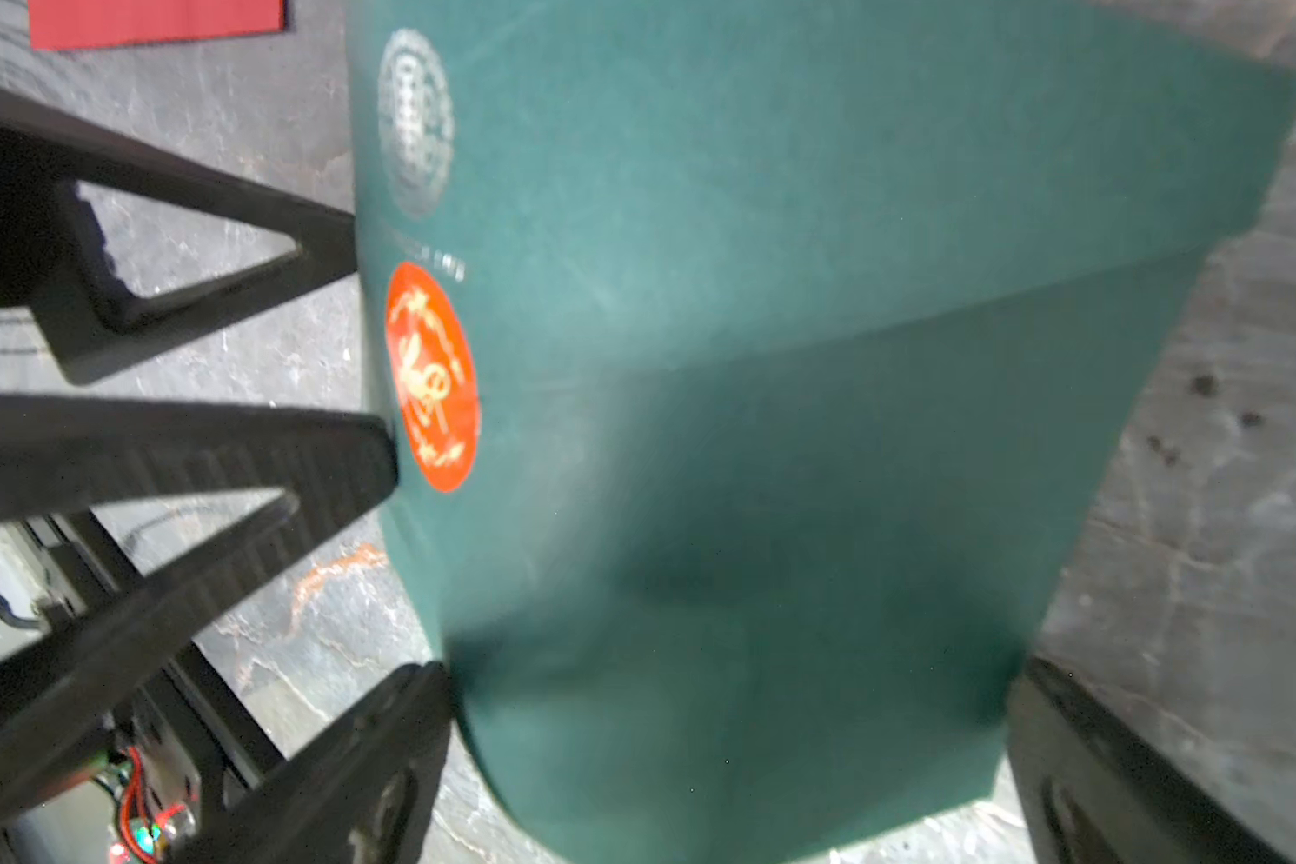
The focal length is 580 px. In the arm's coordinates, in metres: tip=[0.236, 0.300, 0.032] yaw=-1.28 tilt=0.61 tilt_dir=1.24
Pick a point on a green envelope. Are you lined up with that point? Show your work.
Green envelope: at (623, 54)
Spot straight below the gripper: (791, 616)
Error right in the image ≈ 0.002 m
Error up in the image ≈ 0.083 m
Image right, in the arm's axes = (cos(yaw), sin(yaw)) = (cos(-1.28), sin(-1.28)) = (0.287, -0.958)
Image up, in the arm's axes = (-sin(yaw), cos(yaw)) = (0.958, 0.287)
Move = error right * image right + error up * image up = 0.002 * (0.287, -0.958) + 0.083 * (0.958, 0.287) = (0.080, 0.022) m
Goal = tip + move = (0.236, 0.300) + (0.080, 0.022) = (0.316, 0.322) m
Distance to move = sqrt(0.080^2 + 0.022^2) = 0.083 m
Lined up (within 0.02 m)? 0.083 >= 0.02, so no
